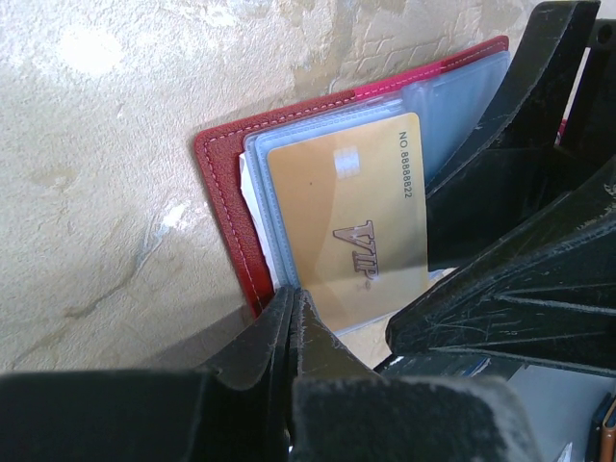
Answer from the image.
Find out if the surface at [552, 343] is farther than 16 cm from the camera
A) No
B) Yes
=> A
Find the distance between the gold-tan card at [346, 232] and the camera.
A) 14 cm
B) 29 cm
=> A
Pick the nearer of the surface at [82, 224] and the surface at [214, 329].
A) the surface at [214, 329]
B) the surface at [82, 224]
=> B
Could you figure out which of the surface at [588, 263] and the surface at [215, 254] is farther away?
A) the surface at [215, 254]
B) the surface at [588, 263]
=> A
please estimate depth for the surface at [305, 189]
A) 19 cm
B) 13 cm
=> B
